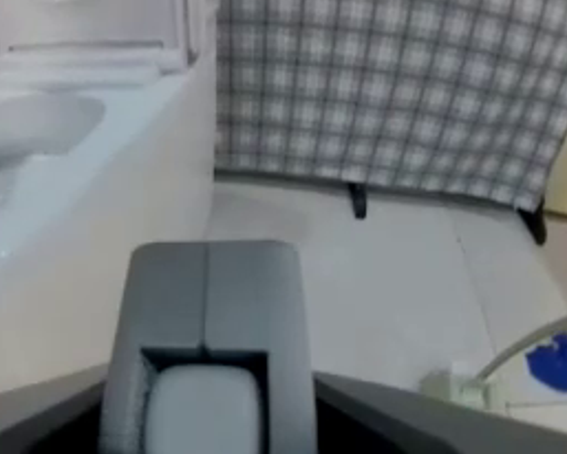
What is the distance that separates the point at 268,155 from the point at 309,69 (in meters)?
0.255

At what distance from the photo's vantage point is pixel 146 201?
0.376 meters

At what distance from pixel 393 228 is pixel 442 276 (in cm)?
17.4

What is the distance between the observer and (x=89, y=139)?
0.975 feet

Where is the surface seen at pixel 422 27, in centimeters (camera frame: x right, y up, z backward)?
(30.2, 40.2, -61.7)

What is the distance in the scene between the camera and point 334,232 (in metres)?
0.845

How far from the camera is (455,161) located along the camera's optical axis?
831 millimetres

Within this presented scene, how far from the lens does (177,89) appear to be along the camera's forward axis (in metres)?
0.397

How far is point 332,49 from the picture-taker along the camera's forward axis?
66.8 cm

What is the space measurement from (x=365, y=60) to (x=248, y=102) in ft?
0.939

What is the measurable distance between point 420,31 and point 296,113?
32.9cm

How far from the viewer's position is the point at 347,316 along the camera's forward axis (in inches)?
27.08

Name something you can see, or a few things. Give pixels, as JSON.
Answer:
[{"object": "toilet brush", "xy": [204, 430]}]

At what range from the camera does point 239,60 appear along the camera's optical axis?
0.695 m

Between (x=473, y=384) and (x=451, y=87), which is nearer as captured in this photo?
(x=473, y=384)

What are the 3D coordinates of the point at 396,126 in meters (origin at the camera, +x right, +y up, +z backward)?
(0.276, 0.236, -0.782)

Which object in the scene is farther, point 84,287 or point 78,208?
point 84,287
